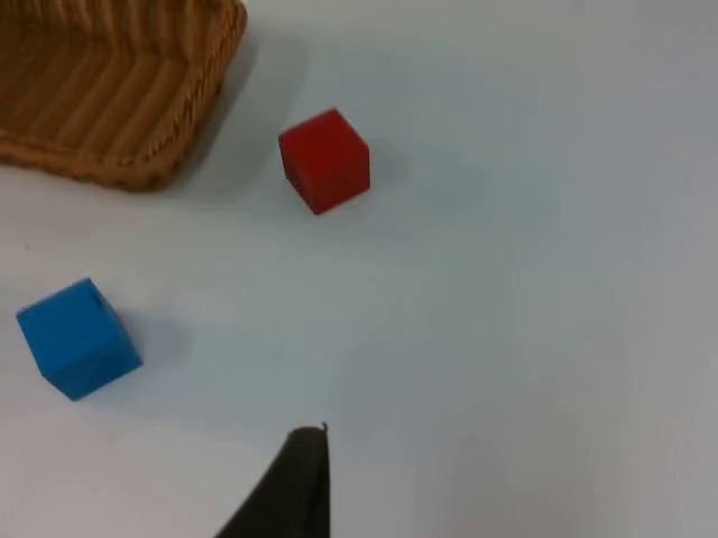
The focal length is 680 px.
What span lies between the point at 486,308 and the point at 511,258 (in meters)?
0.046

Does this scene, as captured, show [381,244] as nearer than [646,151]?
Yes

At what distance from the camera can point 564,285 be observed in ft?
1.567

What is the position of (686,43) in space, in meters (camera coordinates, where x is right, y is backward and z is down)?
(0.284, -0.596, -0.213)

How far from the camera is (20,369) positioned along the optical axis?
458 mm

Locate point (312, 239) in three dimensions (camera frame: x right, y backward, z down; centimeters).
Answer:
(-3.3, -50.3, -3.6)

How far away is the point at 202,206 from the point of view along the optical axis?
0.522 m

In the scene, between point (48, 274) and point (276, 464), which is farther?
point (48, 274)

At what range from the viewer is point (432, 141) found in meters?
0.548

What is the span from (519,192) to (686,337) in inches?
6.11

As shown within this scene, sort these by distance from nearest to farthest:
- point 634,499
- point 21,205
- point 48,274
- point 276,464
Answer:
1. point 276,464
2. point 634,499
3. point 48,274
4. point 21,205

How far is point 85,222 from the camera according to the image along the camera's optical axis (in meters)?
0.518

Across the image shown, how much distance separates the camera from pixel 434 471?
41.5cm

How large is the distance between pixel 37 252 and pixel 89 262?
40mm

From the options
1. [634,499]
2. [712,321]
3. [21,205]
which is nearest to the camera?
[634,499]

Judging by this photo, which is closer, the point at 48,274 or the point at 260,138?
the point at 48,274

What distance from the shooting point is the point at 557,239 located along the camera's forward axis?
0.497 meters

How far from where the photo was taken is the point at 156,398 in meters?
0.444

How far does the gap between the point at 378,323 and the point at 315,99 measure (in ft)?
0.718

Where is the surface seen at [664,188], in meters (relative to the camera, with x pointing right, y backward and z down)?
(0.230, -0.517, -0.075)

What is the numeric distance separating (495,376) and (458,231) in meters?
0.116

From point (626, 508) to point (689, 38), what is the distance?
0.420 metres

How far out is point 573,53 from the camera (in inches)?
23.37
